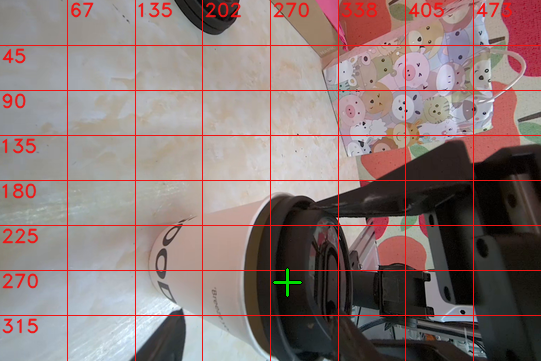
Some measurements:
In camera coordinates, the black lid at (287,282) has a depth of 11.2 centimeters.
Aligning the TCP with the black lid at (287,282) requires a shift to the right.
